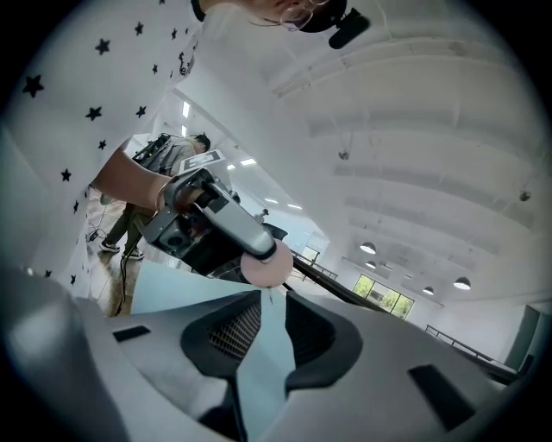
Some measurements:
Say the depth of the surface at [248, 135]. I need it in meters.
~2.03 m

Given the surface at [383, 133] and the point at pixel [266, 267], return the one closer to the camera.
the point at pixel [266, 267]

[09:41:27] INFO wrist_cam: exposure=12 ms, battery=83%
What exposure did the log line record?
The log line recorded an exposure of 12 ms.

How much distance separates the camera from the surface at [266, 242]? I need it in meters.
~0.12 m

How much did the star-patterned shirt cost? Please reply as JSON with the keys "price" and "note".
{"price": null, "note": "The photo doesn't show what the shirt cost, so I can't tell."}

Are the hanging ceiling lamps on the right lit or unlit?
They look lit.

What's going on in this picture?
A fisheye view from a gripper shows its jaws around a pale blue strip, with someone in a star-patterned top holding a dark device beside a round pink object, and another person in the background of a large white room.

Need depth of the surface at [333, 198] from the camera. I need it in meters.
~4.29 m

